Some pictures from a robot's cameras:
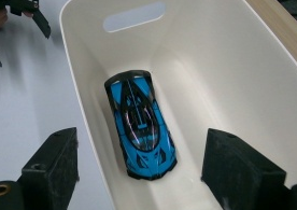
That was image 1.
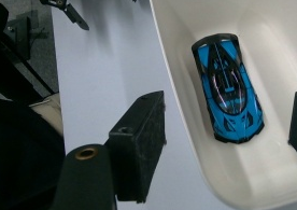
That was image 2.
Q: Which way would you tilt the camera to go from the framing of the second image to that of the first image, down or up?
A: Up.
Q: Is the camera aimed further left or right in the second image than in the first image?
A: Left.
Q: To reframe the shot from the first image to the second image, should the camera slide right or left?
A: Left.
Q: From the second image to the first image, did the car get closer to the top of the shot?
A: No.
